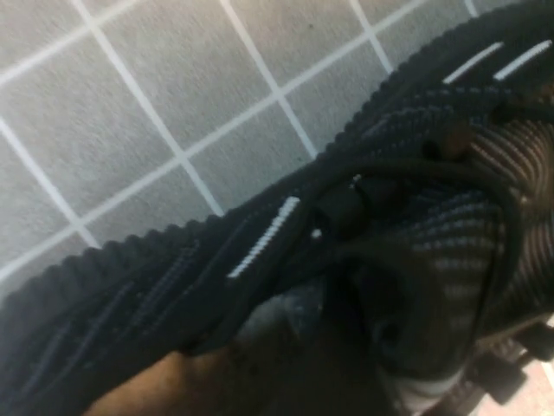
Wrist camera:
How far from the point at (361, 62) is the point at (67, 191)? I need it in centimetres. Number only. 10.8
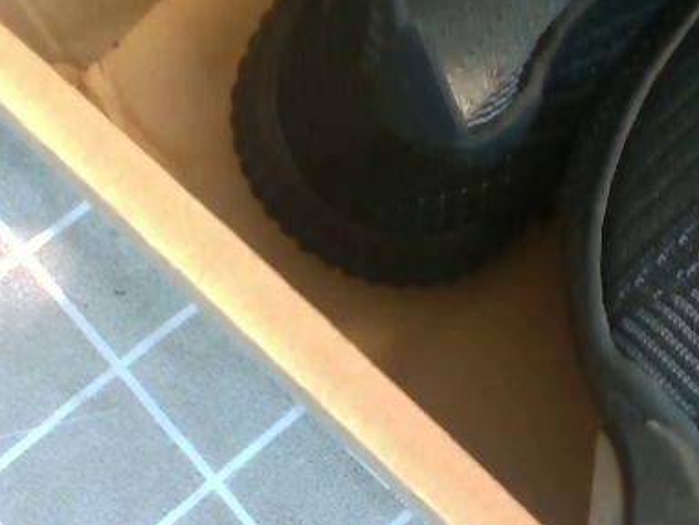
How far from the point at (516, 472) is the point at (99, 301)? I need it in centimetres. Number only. 12.0
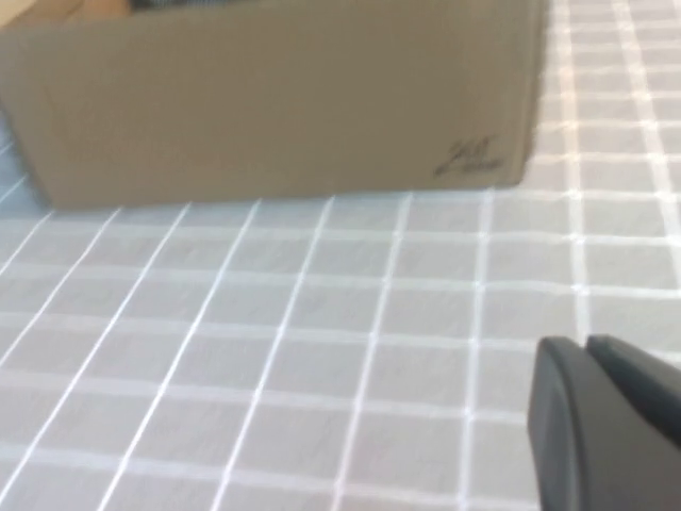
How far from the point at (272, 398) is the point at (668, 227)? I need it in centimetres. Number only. 22.6
